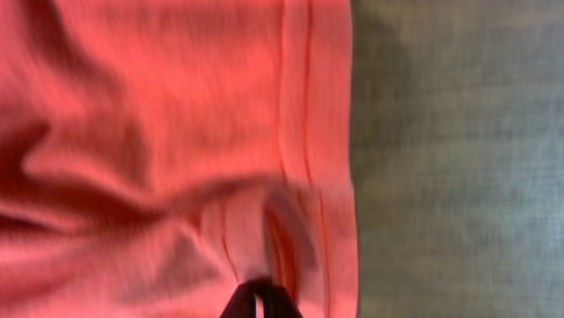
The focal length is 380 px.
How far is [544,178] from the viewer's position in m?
0.091

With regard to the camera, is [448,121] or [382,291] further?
[382,291]

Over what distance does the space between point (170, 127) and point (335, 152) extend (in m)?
0.044

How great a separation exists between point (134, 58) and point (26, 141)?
0.046 metres

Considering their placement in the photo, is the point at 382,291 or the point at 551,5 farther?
the point at 382,291

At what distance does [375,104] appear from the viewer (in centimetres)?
9.1

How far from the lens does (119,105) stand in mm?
101

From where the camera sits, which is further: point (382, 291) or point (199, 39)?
point (382, 291)

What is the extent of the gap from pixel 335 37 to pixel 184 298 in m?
0.091

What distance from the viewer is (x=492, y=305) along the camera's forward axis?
108mm

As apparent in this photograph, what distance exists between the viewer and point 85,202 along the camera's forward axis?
11.4cm

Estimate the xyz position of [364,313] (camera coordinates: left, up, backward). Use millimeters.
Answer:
(-26, -48, -117)

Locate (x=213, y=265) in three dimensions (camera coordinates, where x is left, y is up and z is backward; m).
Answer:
(0.021, -0.032, -0.114)

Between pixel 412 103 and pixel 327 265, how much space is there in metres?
0.051

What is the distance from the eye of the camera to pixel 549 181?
3.58 inches

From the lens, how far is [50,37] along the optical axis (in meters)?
0.096

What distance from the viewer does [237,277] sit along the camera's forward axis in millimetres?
111
